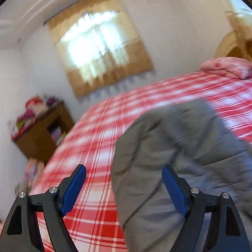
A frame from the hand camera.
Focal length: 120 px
closer to camera (the spot at pixel (52, 76) vs the spot at pixel (119, 110)): The spot at pixel (119, 110).
the spot at pixel (225, 117) camera distance: 33.9 centimeters.
the spot at pixel (117, 49) z distance from camera: 168.3 centimeters.
farther of the spot at pixel (86, 40) and the spot at pixel (159, 89): The spot at pixel (86, 40).
